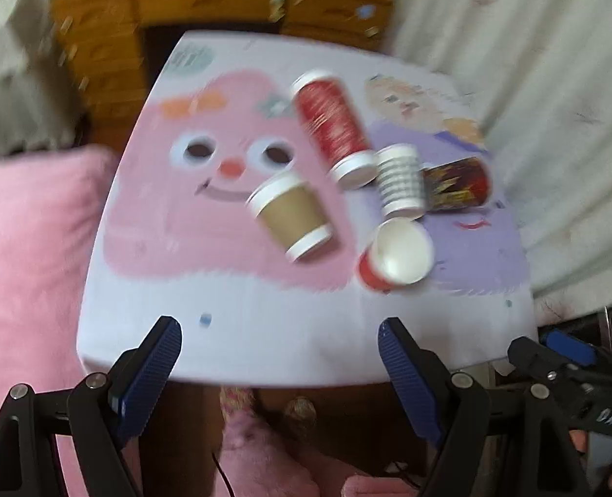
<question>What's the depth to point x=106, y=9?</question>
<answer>Around 30.1 inches.</answer>
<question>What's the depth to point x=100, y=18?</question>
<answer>Around 31.1 inches.</answer>
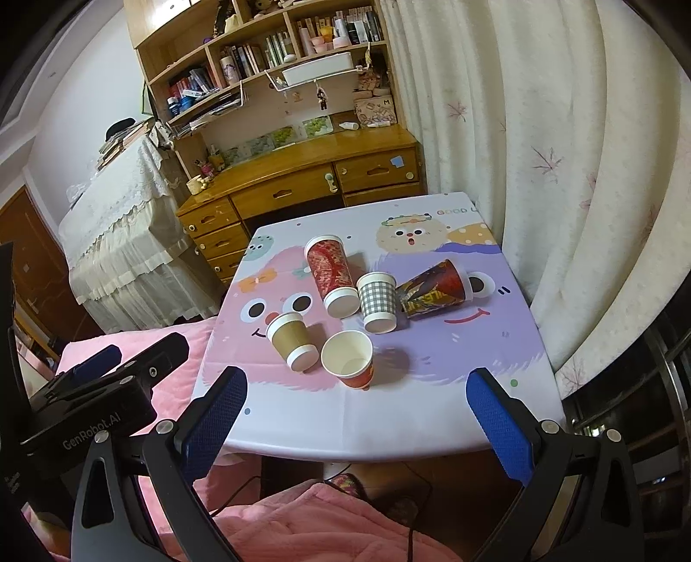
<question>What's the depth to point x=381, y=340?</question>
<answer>Around 22.9 inches.</answer>
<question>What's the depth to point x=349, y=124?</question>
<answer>Around 64.1 inches.</answer>
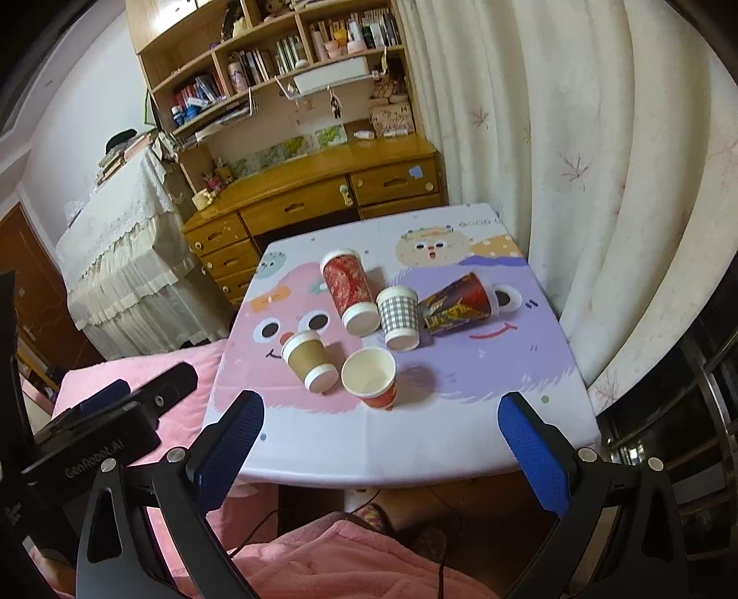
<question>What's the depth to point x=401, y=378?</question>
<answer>Around 22.1 inches.</answer>
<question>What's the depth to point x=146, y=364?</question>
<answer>Around 38.5 inches.</answer>
